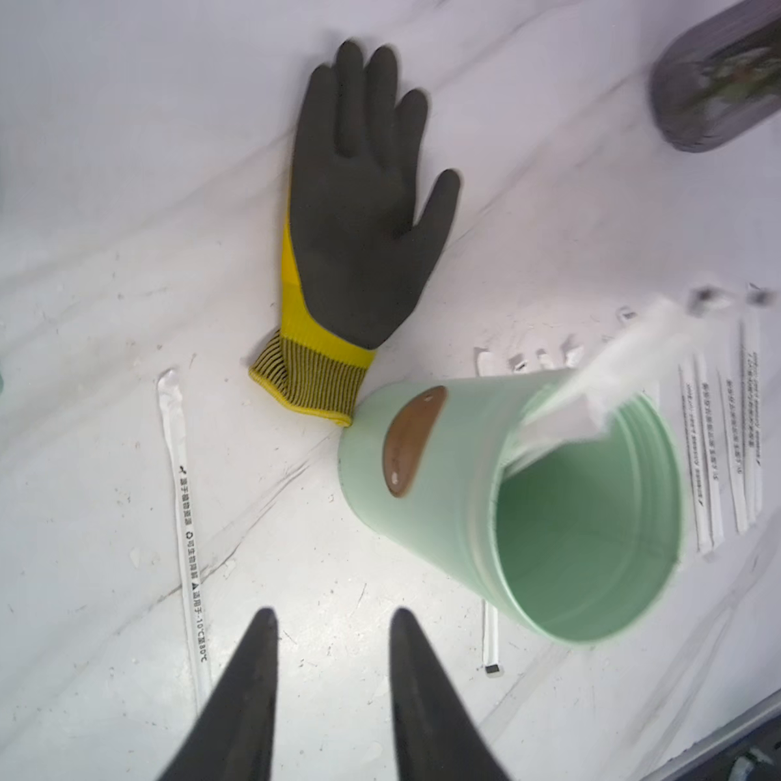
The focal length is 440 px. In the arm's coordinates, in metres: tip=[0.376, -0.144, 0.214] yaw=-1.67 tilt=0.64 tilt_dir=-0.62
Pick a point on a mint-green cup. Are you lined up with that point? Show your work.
Mint-green cup: pixel (560, 541)
Going straight down, the gripper lands at: (232, 495)
Error right in the image ≈ 0.165 m
Error up in the image ≈ -0.020 m
Image right, in the arm's axes = (cos(yaw), sin(yaw)) = (cos(-1.67), sin(-1.67)) = (-0.099, -0.995)
Image up, in the arm's axes = (-sin(yaw), cos(yaw)) = (0.995, -0.099)
Move = error right · image right + error up · image up = 0.165 · (-0.099, -0.995) + (-0.020) · (0.995, -0.099) = (-0.036, -0.162) m
New position = tip + move = (0.376, -0.144) + (-0.036, -0.162) = (0.340, -0.306) m
Distance to move = √((-0.036)² + (-0.162)²) = 0.166 m
Lined up (within 0.02 m)? 0.166 ≥ 0.02, so no
